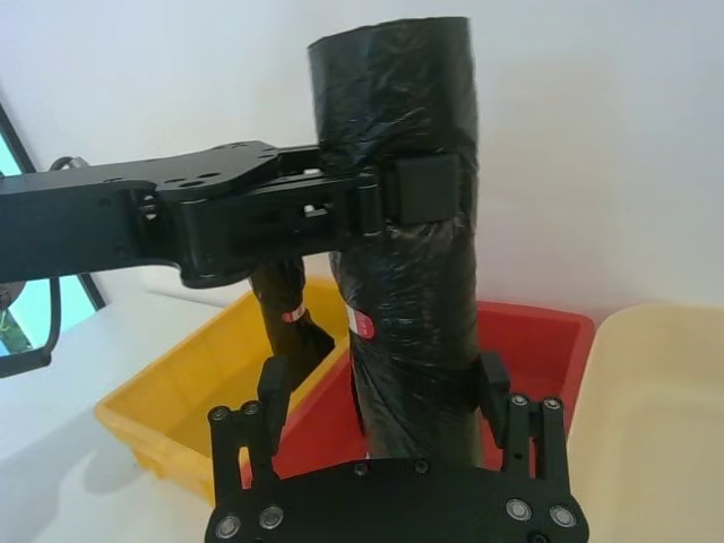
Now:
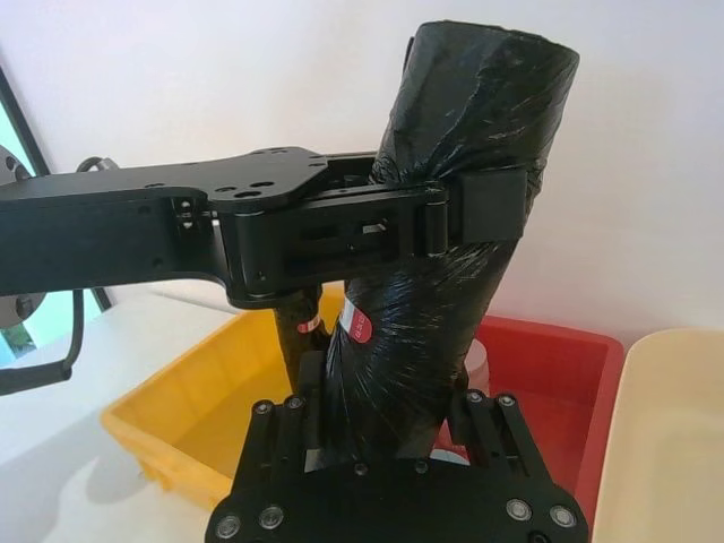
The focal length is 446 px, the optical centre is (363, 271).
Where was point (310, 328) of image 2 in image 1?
[295, 318]
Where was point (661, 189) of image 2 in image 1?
[624, 171]
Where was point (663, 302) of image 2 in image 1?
[631, 280]
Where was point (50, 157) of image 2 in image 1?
[35, 158]
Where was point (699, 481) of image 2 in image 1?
[665, 448]
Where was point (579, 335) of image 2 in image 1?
[553, 315]
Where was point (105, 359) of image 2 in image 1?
[99, 355]
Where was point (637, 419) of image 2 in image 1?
[609, 393]
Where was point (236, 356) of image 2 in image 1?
[226, 348]
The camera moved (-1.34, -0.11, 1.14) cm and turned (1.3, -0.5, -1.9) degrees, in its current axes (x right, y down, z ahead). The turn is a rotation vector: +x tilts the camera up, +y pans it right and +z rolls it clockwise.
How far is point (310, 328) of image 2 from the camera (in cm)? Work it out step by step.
Match in image 1: (295, 318)
Lens distortion: small
Without the rotation = (295, 318) rotated by (-1.3, 0.5, 1.9) degrees = (297, 326)
Shift in x = 297 − 310 = -13 px
Pixels from centre = 297 − 363 = -66 px
Depth = (focal length × move right − pixels from centre × move ahead) / shift = (446 × (-1.34) − (-66) × 1.14) / (-13) = (-597.64 − (-75.24)) / (-13) = -522.4 / (-13) = 40.2 cm
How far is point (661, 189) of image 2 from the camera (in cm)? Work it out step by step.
Match in image 1: (624, 171)
Lens distortion: small
Without the rotation = (624, 171) rotated by (-1.3, 0.5, 1.9) degrees = (631, 190)
Shift in x = 631 − 661 = -30 px
Pixels from centre = 631 − 363 = 268 px
Depth = (focal length × move right − pixels from centre × move ahead) / shift = (446 × (-1.34) − 268 × 1.14) / (-30) = (-597.64 − 305.52) / (-30) = -903.16 / (-30) = 30.1 cm
